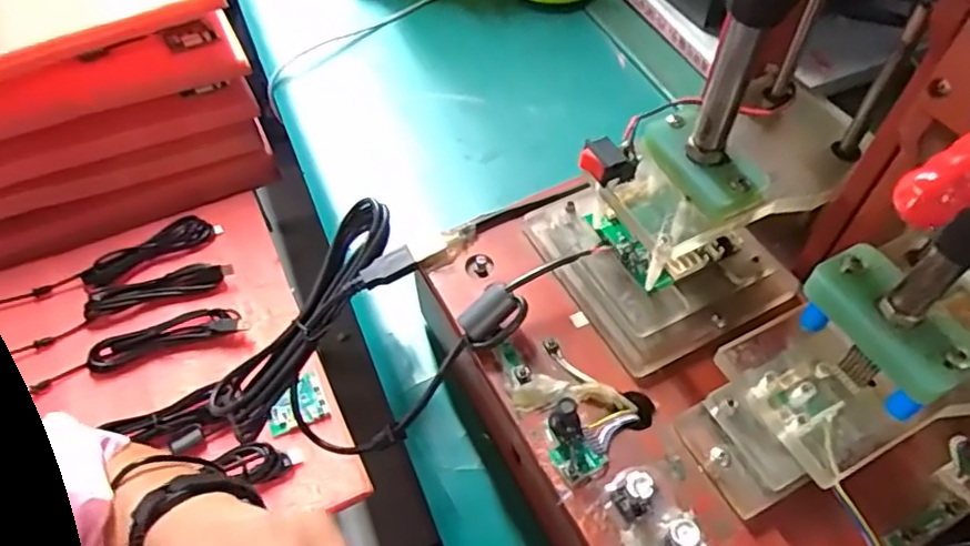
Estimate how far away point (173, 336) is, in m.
0.686
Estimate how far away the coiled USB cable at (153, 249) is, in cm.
76.2
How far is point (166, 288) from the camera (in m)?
0.724
